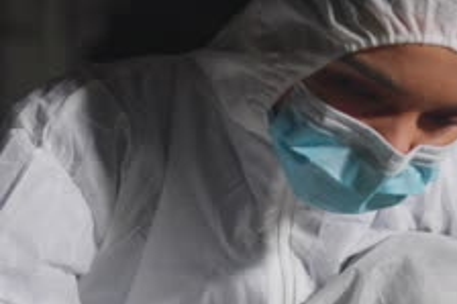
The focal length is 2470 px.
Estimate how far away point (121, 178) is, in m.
2.08
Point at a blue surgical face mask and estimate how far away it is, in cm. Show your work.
Location: (345, 158)
Edge pixels: (270, 127), (423, 190)
Apparent size = √((423 − 270)² + (190 − 127)²) = 165 px
Physical size ≈ 13.5 cm
Distance from the camera = focal length × physical size / apparent size = 2470 × 13.5 / 165 = 202.1 cm
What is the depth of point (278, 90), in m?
2.03
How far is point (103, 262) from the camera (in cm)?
209.8
